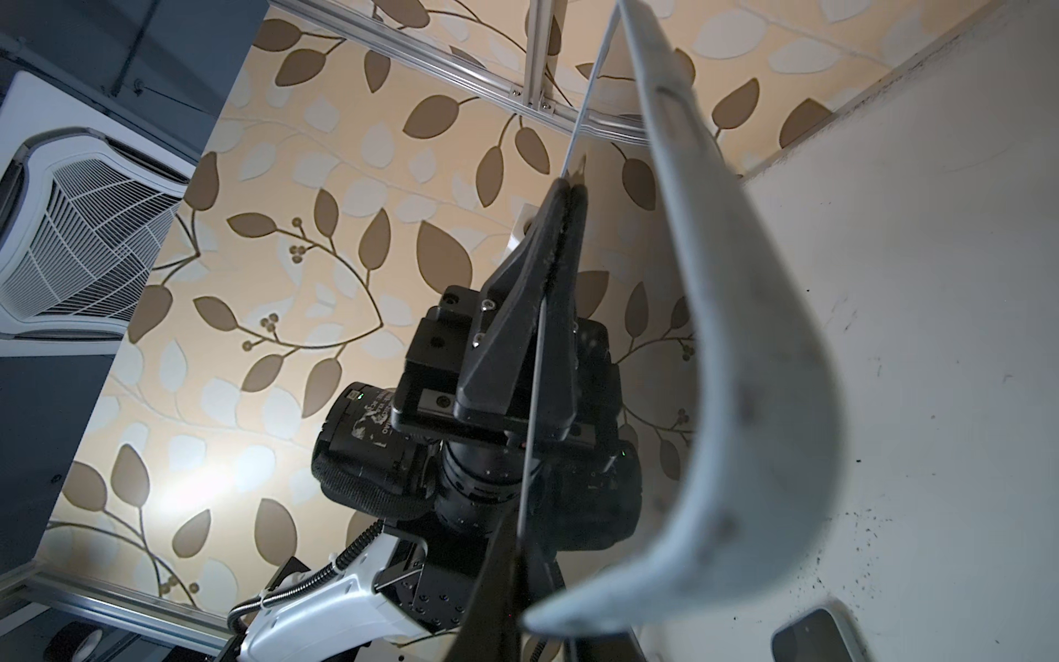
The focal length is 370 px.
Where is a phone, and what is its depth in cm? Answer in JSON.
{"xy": [818, 638], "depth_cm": 28.2}
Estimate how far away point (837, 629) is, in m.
0.271
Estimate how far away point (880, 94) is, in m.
0.423
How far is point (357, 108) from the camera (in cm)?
70.7
